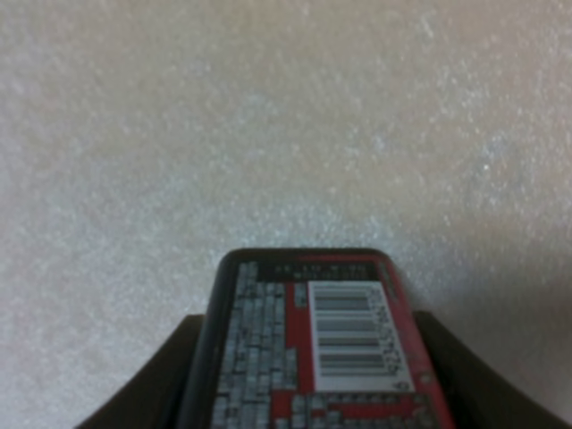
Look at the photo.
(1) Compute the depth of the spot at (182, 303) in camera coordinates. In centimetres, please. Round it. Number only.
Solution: 14
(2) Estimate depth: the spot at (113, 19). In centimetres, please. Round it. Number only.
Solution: 11
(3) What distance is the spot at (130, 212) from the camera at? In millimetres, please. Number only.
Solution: 130
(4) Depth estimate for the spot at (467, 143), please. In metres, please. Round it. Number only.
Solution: 0.12
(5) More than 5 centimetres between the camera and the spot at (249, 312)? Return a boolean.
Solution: true
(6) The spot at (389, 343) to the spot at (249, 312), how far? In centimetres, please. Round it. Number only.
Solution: 3
